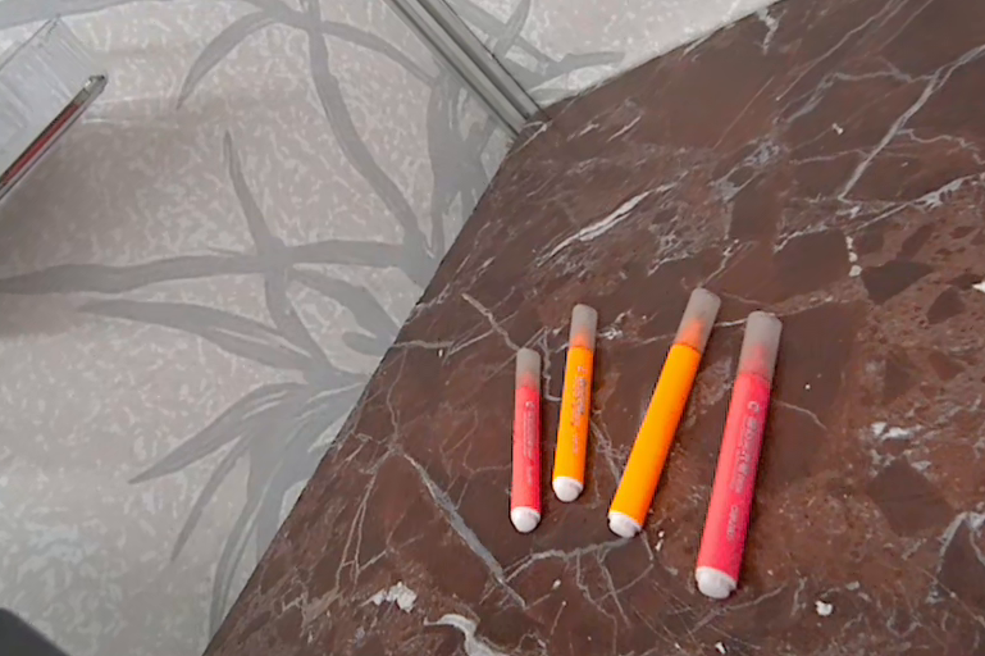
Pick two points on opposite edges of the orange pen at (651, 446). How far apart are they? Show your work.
True size ≈ 13.4 cm
Edges: (620, 535), (706, 290)
Size in pixels = √((706 − 620)² + (535 − 290)²) = 260 px
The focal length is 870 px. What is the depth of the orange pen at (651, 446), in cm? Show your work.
Depth = focal length × true size ÷ size in pixels = 870 × 13.4 ÷ 260 = 44.8 cm
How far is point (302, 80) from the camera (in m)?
0.84
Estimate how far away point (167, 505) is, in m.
0.74
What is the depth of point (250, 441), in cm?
78.2
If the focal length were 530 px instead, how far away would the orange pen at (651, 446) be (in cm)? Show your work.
Depth = focal length × true size ÷ size in pixels = 530 × 13.4 ÷ 260 = 27.3 cm
